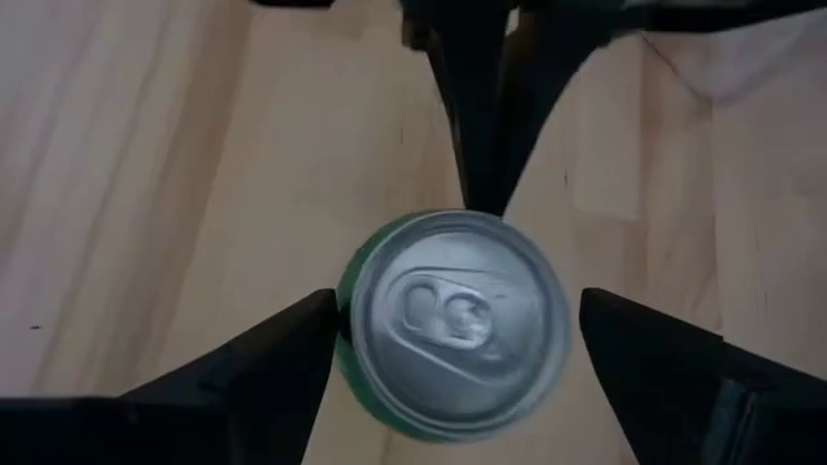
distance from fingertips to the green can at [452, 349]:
1.1 centimetres
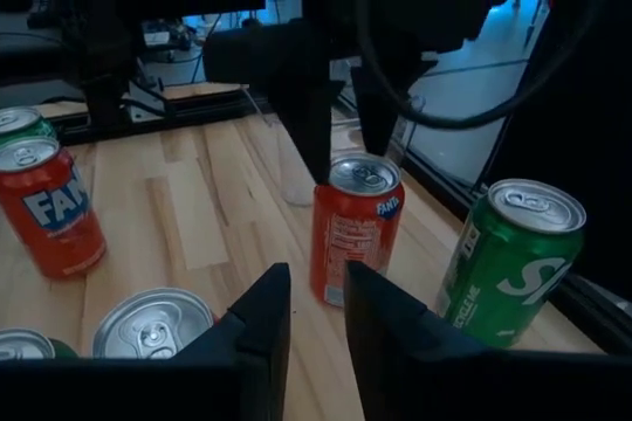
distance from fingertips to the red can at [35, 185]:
26.7 centimetres
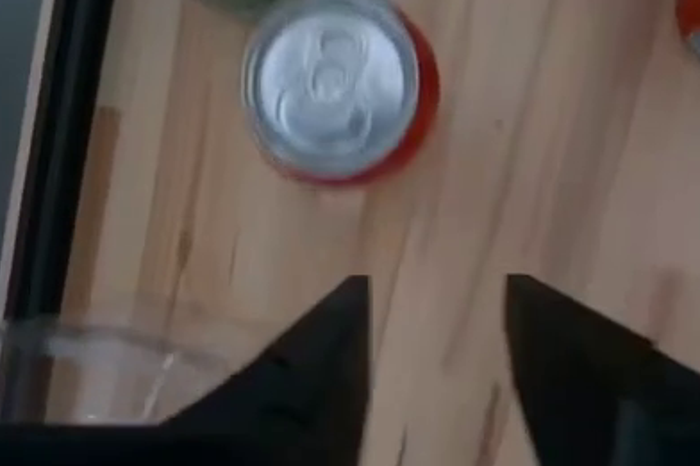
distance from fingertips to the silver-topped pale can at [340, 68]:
8.6 centimetres
